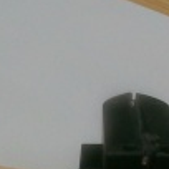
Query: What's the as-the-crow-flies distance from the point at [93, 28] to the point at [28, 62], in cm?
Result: Roughly 9.0cm.
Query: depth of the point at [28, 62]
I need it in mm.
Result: Roughly 359mm.
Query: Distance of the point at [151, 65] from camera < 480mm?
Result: Yes.
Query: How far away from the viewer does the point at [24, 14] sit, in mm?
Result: Roughly 437mm.
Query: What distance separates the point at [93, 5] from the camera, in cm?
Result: Roughly 45.1cm.
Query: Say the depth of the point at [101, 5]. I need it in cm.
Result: Roughly 45.1cm.
